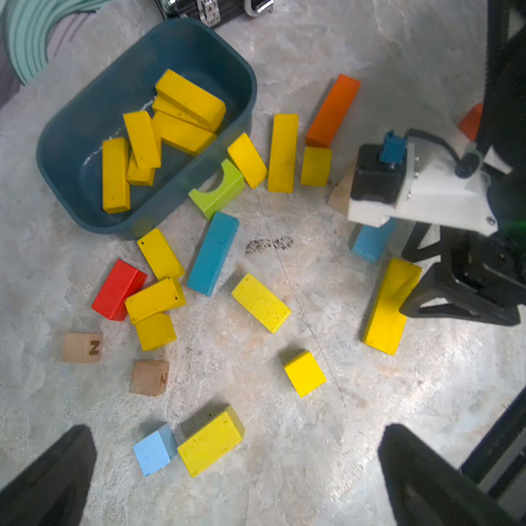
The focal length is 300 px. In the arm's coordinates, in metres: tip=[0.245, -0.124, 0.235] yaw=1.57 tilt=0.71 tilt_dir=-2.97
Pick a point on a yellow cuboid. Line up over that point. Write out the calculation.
Yellow cuboid: at (209, 440)
Spot straight below the gripper: (268, 366)
Error right in the image ≈ -0.056 m
Error up in the image ≈ -0.060 m
Image right, in the arm's axes = (cos(yaw), sin(yaw)) = (cos(1.57), sin(1.57)) = (0.001, 1.000)
Image up, in the arm's axes = (-sin(yaw), cos(yaw)) = (-1.000, 0.001)
Move = error right · image right + error up · image up = -0.056 · (0.001, 1.000) + (-0.060) · (-1.000, 0.001) = (0.060, -0.056) m
Target = tip + move = (0.245, -0.124) + (0.060, -0.056) = (0.305, -0.180) m
Distance to move = √(0.060² + (-0.056)²) = 0.082 m
Lined up already (within 0.02 m)? 0.082 ≥ 0.02, so no
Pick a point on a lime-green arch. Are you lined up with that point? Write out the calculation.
Lime-green arch: at (217, 189)
Spot straight below the gripper: (268, 366)
Error right in the image ≈ -0.050 m
Error up in the image ≈ 0.179 m
Image right, in the arm's axes = (cos(yaw), sin(yaw)) = (cos(1.57), sin(1.57)) = (0.001, 1.000)
Image up, in the arm's axes = (-sin(yaw), cos(yaw)) = (-1.000, 0.001)
Move = error right · image right + error up · image up = -0.050 · (0.001, 1.000) + 0.179 · (-1.000, 0.001) = (-0.179, -0.050) m
Target = tip + move = (0.245, -0.124) + (-0.179, -0.050) = (0.066, -0.174) m
Distance to move = √((-0.179)² + (-0.050)²) = 0.186 m
Lined up (within 0.02 m)? 0.186 ≥ 0.02, so no
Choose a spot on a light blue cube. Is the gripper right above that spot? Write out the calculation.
Light blue cube: at (156, 448)
Spot straight below the gripper: (268, 366)
Error right in the image ≈ -0.108 m
Error up in the image ≈ -0.068 m
Image right, in the arm's axes = (cos(yaw), sin(yaw)) = (cos(1.57), sin(1.57)) = (0.001, 1.000)
Image up, in the arm's axes = (-sin(yaw), cos(yaw)) = (-1.000, 0.001)
Move = error right · image right + error up · image up = -0.108 · (0.001, 1.000) + (-0.068) · (-1.000, 0.001) = (0.068, -0.108) m
Target = tip + move = (0.245, -0.124) + (0.068, -0.108) = (0.313, -0.232) m
Distance to move = √(0.068² + (-0.108)²) = 0.128 m
Lined up (within 0.02 m)? 0.128 ≥ 0.02, so no
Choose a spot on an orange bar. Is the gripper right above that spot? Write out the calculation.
Orange bar: at (332, 111)
Spot straight below the gripper: (268, 366)
Error right in the image ≈ 0.084 m
Error up in the image ≈ 0.267 m
Image right, in the arm's axes = (cos(yaw), sin(yaw)) = (cos(1.57), sin(1.57)) = (0.001, 1.000)
Image up, in the arm's axes = (-sin(yaw), cos(yaw)) = (-1.000, 0.001)
Move = error right · image right + error up · image up = 0.084 · (0.001, 1.000) + 0.267 · (-1.000, 0.001) = (-0.267, 0.084) m
Target = tip + move = (0.245, -0.124) + (-0.267, 0.084) = (-0.022, -0.040) m
Distance to move = √((-0.267)² + 0.084²) = 0.280 m
Lined up (within 0.02 m)? 0.280 ≥ 0.02, so no
